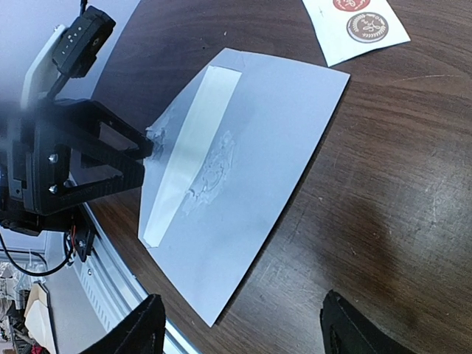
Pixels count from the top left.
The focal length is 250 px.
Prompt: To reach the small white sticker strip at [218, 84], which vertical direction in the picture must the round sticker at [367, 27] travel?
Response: down

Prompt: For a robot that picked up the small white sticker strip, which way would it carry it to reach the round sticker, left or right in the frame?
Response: right

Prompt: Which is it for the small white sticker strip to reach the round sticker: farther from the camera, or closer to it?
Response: closer

